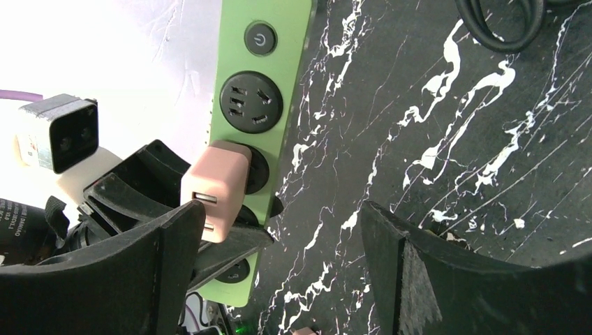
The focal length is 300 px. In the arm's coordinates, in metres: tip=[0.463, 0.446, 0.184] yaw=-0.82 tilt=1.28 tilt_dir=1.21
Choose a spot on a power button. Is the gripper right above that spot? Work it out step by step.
Power button: at (260, 38)
Where the gripper would land: (448, 209)
Error right in the picture ≈ -0.002 m
Error up in the picture ≈ 0.088 m
Picture right, in the arm's axes = (cos(yaw), sin(yaw)) = (cos(-0.82), sin(-0.82)) = (0.682, -0.731)
Picture up, in the arm's axes = (-sin(yaw), cos(yaw)) = (0.731, 0.682)
Move = error right × picture right + error up × picture up = -0.002 × (0.682, -0.731) + 0.088 × (0.731, 0.682) = (0.063, 0.061) m
New position = tip + move = (0.463, 0.446) + (0.063, 0.061) = (0.526, 0.507) m
Length of the move = √(0.063² + 0.061²) = 0.088 m
Lined up (within 0.02 m)? 0.088 ≥ 0.02, so no
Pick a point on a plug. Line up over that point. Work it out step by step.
Plug: at (216, 188)
Where the gripper would land: (448, 209)
Error right in the picture ≈ -0.023 m
Error up in the picture ≈ 0.009 m
Picture right, in the arm's axes = (cos(yaw), sin(yaw)) = (cos(-0.82), sin(-0.82)) = (0.682, -0.731)
Picture up, in the arm's axes = (-sin(yaw), cos(yaw)) = (0.731, 0.682)
Move = error right × picture right + error up × picture up = -0.023 × (0.682, -0.731) + 0.009 × (0.731, 0.682) = (-0.009, 0.023) m
New position = tip + move = (0.463, 0.446) + (-0.009, 0.023) = (0.454, 0.469) m
Length of the move = √((-0.009)² + 0.023²) = 0.025 m
Already lined up (within 0.02 m)? 0.025 ≥ 0.02, so no
